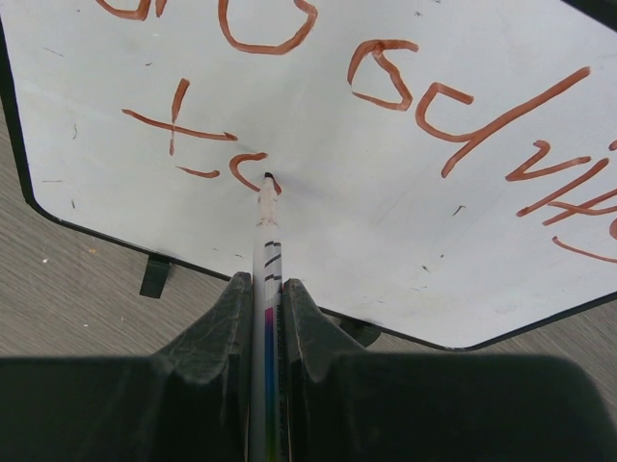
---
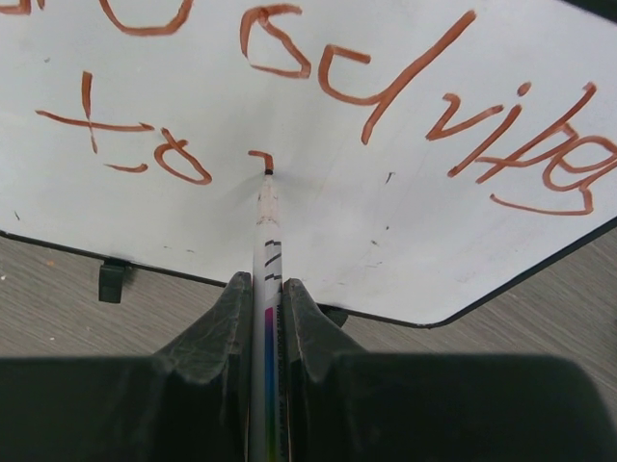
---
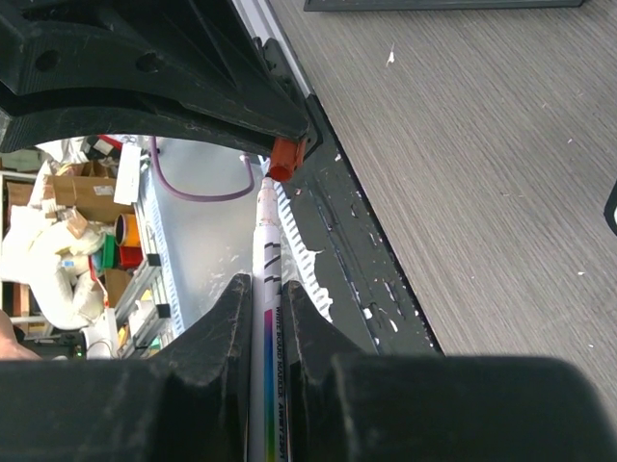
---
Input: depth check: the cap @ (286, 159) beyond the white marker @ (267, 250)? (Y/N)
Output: Y
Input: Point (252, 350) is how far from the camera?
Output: 0.109 meters
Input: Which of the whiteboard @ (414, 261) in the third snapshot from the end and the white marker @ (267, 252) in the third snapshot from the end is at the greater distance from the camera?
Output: the whiteboard
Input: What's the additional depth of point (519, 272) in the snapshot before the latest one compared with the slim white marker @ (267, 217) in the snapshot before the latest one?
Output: 0.077 meters
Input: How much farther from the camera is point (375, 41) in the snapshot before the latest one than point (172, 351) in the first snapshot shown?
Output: 0.050 meters
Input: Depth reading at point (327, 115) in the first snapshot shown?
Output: 0.147 meters
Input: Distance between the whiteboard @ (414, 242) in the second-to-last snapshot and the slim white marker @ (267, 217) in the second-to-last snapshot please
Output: 0.091 meters
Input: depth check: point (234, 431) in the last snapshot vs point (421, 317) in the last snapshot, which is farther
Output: point (421, 317) in the last snapshot
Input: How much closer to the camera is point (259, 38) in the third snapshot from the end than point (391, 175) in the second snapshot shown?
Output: 0.052 meters
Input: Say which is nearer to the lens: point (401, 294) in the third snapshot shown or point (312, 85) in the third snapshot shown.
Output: point (401, 294) in the third snapshot shown
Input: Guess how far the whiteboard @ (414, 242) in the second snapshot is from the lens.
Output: 0.214 meters
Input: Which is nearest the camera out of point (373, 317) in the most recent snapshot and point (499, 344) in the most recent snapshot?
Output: point (499, 344) in the most recent snapshot
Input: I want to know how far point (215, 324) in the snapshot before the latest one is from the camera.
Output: 0.095 meters
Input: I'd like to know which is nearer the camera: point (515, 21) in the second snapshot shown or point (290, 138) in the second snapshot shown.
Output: point (515, 21) in the second snapshot shown
